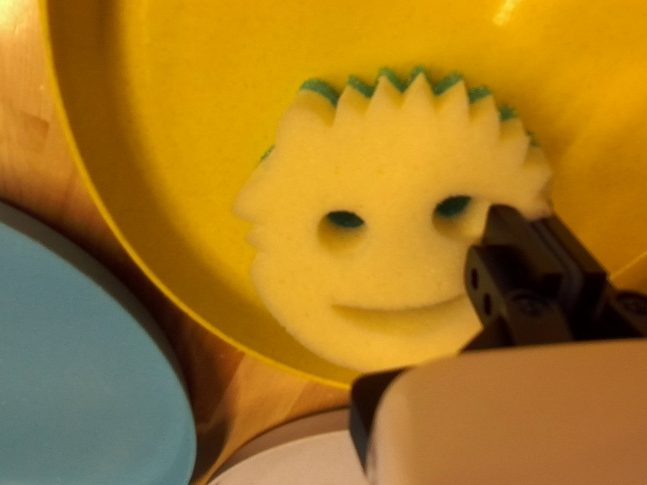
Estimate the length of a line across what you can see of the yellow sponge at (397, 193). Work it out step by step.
Real size ≈ 10.0 cm
Edges: (306, 347), (464, 82)
Apparent size = sqrt((464 - 306)^2 + (347 - 82)^2) = 309 px
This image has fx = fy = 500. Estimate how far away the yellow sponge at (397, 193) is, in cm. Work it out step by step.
Depth = focal length * real size / apparent size = 500 * 10.0 / 309 = 16.2 cm
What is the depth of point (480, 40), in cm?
16.2
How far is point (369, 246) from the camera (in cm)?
15.8
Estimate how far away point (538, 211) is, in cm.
14.6
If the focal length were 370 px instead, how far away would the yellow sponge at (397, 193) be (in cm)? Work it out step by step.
Depth = focal length * real size / apparent size = 370 * 10.0 / 309 = 12.0 cm
